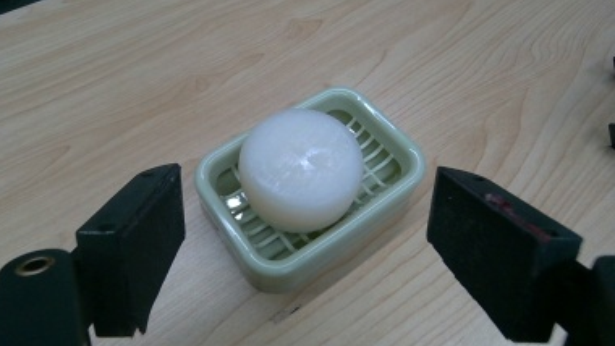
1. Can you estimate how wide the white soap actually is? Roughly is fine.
I'd put it at 6 centimeters.
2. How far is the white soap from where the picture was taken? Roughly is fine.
The camera is 17 centimeters from the white soap.
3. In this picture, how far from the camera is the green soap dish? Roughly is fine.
17 centimeters, roughly.
